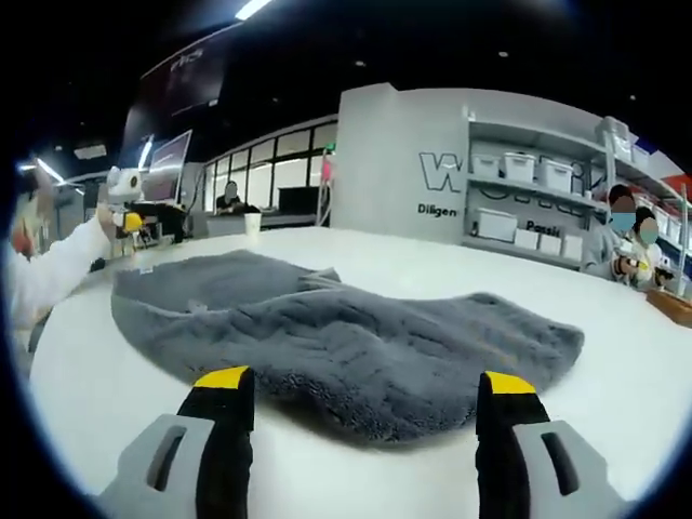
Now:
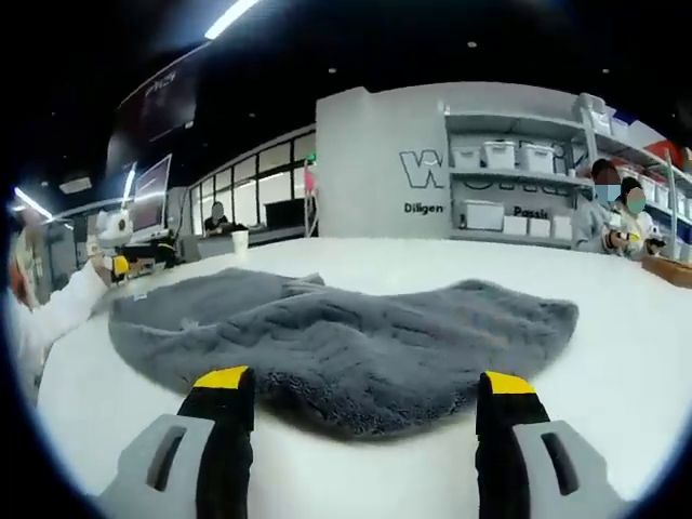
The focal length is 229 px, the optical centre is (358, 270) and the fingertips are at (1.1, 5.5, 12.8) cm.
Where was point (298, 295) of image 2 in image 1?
[315, 290]
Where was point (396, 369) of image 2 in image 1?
[412, 378]
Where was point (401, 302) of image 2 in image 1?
[416, 308]
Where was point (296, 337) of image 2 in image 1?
[313, 336]
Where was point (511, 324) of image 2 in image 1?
[522, 344]
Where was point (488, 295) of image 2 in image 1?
[500, 311]
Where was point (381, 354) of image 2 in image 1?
[398, 361]
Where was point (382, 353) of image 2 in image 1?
[399, 360]
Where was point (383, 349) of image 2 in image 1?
[400, 357]
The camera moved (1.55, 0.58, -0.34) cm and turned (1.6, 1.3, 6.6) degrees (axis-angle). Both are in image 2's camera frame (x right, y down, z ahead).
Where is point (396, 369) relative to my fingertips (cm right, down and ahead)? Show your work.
In image 1: (412, 378)
Lens distortion: too large to triangulate
Estimated depth ≈ 13.5 cm
Right of the camera ≈ 2.4 cm
Down from the camera ≈ 6.3 cm
Offset = (right, down, depth) - fingertips = (2.4, 6.3, 13.5) - (1.1, 5.5, 12.8) = (1.3, 0.8, 0.7) cm
Between the fingers? maybe
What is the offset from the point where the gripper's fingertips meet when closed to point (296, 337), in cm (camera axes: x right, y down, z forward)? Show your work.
In image 1: (313, 336)
Lens distortion: small
Corrected for the turn = (313, 336) rotated by (-1.6, -1.3, -6.6) degrees = (316, 348)
Parallax in x = 316 - 296 = 20 px
Pixels from centre = 316 - 358 = -42 px
Depth = (focal length · move right - pixels from centre · move ahead) / parallax = (229 · 1.55 - (-42) · (-0.34)) / 20 = (354.95 - 14.28) / 20 = 340.67 / 20 = 17.0 cm
Right of the camera ≈ -4.9 cm
Down from the camera ≈ 5.3 cm
Offset = (right, down, depth) - fingertips = (-4.9, 5.3, 17.0) - (1.1, 5.5, 12.8) = (-6.0, -0.2, 4.2) cm
Between the fingers? no
